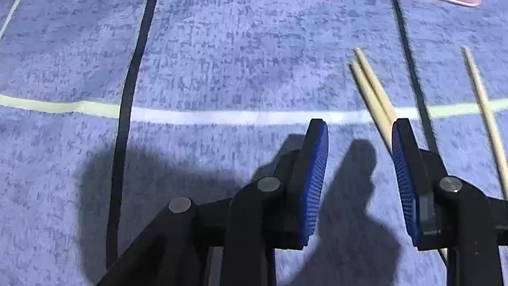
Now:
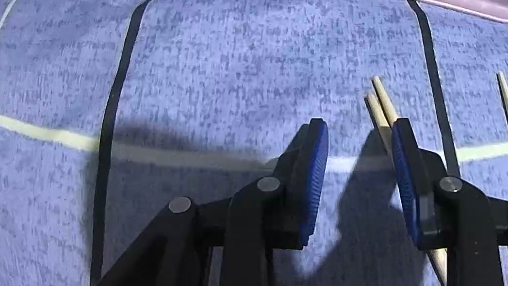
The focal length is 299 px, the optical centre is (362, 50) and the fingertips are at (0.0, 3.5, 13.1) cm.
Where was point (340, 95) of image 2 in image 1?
[328, 63]
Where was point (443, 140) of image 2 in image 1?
[417, 100]
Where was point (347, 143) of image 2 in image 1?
[335, 101]
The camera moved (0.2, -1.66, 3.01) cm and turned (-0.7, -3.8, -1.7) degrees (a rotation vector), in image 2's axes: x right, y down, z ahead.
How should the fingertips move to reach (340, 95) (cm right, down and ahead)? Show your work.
Same point in image 1: (328, 63)
Lens distortion: small
Without the rotation = (328, 63) rotated by (0.7, 3.8, 1.7) degrees = (348, 59)
Disparity in y = 59 − 95 = -36 px
Pixels from centre = 59 − 50 = 9 px
Depth = (focal length × move down − pixels from centre × move ahead) ÷ disparity = (299 × (-1.66) − 9 × 3.01) ÷ (-36) = (-496.34 − 27.09) ÷ (-36) = -523.43 ÷ (-36) = 14.5 cm
Right of the camera = (x − centre x) × depth ÷ focal length = (340 − 362) × 14.5 ÷ 299 = -1.1 cm
Down from the camera = (y − centre y) × depth ÷ focal length = (95 − 50) × 14.5 ÷ 299 = 2.2 cm
Offset = (right, down, depth) − fingertips = (-1.1, 2.2, 14.5) − (0.0, 3.5, 13.1) = (-1.1, -1.3, 1.4) cm
Would the fingertips close on that exact spot? no
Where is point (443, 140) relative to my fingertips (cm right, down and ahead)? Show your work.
Same point in image 1: (417, 100)
Lens distortion: too large to triangulate
Depth by eye ≈ 13.8 cm
Right of the camera ≈ 4.0 cm
Down from the camera ≈ 4.4 cm
Offset = (right, down, depth) − fingertips = (4.0, 4.4, 13.8) − (0.0, 3.5, 13.1) = (4.0, 0.9, 0.7) cm
Would the fingertips close on that exact spot? maybe
